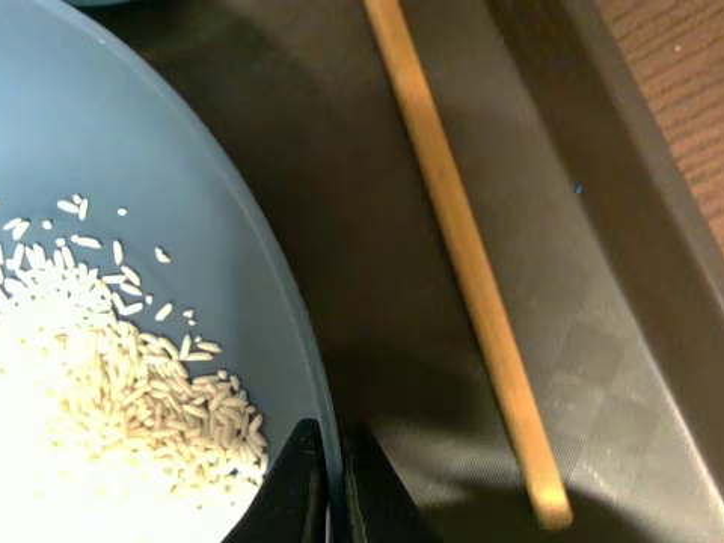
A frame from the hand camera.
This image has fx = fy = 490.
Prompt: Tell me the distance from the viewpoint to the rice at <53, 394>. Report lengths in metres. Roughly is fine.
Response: Depth: 0.13 metres.

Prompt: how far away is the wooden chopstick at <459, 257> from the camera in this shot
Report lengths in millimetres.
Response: It's roughly 115 millimetres from the lens.

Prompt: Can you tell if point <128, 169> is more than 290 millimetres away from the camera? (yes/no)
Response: No.

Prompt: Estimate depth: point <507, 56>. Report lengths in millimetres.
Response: 112 millimetres.

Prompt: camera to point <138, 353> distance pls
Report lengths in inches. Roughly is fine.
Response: 5 inches.

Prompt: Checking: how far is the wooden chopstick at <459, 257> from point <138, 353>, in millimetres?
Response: It's about 87 millimetres.

